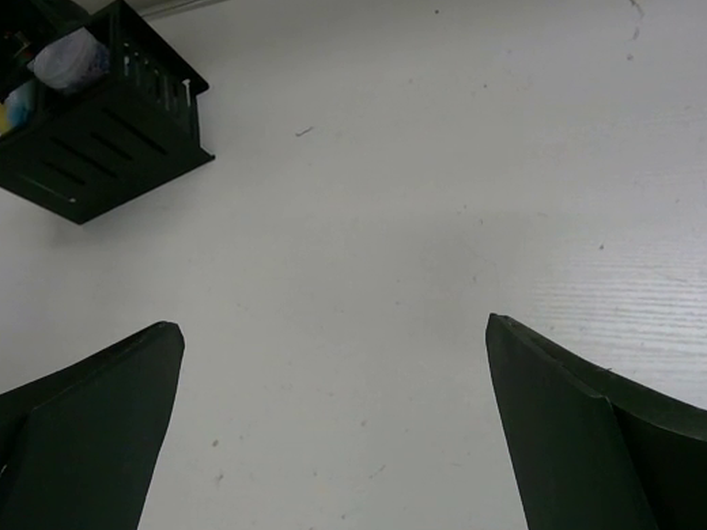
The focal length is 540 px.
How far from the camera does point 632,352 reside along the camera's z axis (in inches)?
12.92

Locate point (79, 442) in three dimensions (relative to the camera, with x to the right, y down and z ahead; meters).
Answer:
(-0.048, 0.031, 0.094)

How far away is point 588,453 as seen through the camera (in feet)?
0.28

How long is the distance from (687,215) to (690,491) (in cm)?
33.7

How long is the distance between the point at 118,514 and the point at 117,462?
0.01 metres

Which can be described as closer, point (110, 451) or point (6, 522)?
point (6, 522)

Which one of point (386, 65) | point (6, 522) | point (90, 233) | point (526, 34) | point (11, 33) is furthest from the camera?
point (90, 233)

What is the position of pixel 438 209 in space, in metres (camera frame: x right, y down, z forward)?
(0.066, -0.043, 0.419)

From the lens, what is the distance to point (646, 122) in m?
0.38

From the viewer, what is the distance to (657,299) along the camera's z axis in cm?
33.3

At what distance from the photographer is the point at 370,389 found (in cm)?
39.0

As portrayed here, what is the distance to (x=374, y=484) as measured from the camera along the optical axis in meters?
0.36

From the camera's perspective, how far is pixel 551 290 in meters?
0.36

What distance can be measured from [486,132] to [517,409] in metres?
0.34

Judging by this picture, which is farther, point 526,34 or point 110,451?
point 526,34

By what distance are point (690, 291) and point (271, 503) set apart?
1.035ft

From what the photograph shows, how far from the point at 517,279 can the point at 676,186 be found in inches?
4.67

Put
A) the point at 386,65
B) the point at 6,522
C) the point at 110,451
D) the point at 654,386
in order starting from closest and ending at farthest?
the point at 6,522, the point at 110,451, the point at 654,386, the point at 386,65

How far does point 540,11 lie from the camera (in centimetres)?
44.5

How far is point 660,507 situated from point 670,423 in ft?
0.04

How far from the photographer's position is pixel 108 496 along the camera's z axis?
10.5 centimetres

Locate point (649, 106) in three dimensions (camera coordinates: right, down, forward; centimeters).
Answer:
(21.0, -11.2, 37.8)
